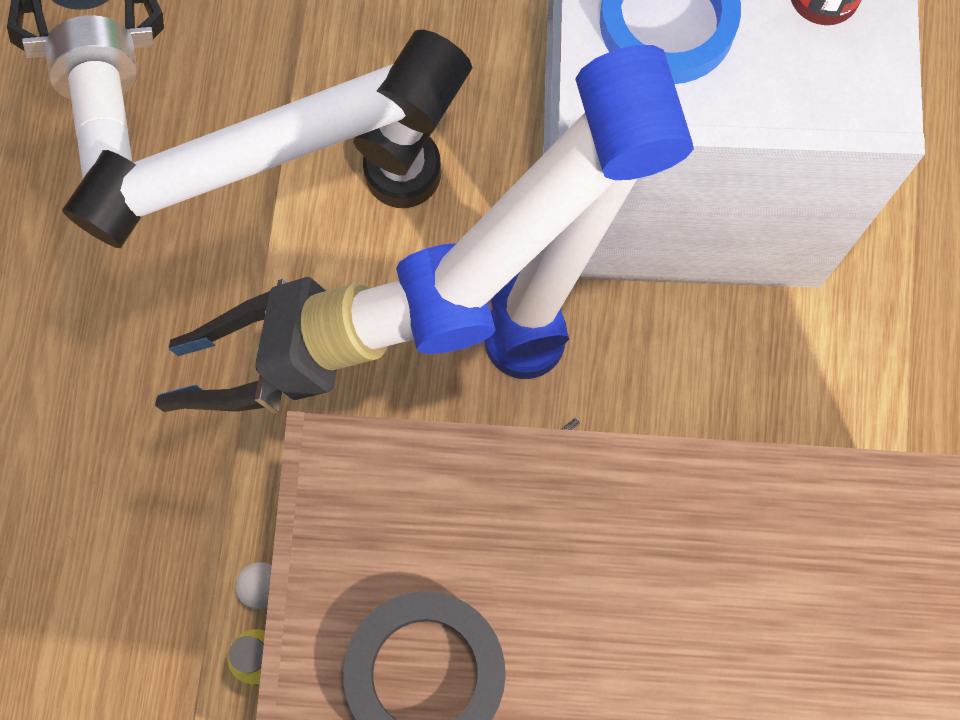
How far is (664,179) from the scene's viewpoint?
1.149 m

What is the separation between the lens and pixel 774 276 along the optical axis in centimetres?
137.9

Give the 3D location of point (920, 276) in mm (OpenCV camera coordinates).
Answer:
(668, -127, 2173)

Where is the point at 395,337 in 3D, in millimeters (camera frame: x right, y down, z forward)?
(-63, -17, 1076)

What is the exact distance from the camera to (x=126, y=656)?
79.92 inches

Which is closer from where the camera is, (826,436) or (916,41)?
(916,41)

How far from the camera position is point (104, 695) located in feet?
6.616

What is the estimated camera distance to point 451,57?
46.19 inches

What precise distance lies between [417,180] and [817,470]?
1.690 feet

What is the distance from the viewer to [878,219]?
4.677 ft

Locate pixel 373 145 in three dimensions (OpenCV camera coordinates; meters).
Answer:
(-0.097, -0.195, 1.304)

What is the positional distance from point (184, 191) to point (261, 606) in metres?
0.380

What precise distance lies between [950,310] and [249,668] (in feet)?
4.488

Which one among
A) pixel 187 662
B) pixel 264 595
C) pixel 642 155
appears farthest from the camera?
pixel 187 662

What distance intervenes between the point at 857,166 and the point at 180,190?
1.823ft

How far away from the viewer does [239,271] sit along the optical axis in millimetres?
2172

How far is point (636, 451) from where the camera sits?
1086 millimetres

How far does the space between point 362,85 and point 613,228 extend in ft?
0.836

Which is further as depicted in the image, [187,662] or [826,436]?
[187,662]

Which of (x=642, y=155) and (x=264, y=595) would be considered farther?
(x=264, y=595)

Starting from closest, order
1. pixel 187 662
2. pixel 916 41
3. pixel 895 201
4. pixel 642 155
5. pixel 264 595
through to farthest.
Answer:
pixel 642 155 → pixel 916 41 → pixel 264 595 → pixel 895 201 → pixel 187 662

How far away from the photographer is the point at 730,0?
108.5 centimetres

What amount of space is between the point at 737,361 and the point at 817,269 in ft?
0.382
